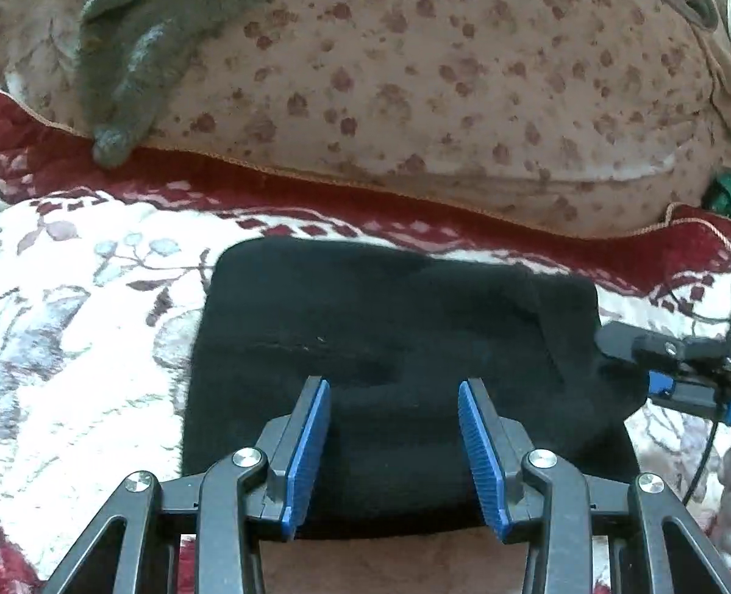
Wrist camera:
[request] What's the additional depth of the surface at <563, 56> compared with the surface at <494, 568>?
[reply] Around 27.7 cm.
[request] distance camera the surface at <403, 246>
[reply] Around 35.0 cm.
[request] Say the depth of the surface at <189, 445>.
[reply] Around 11.6 cm.
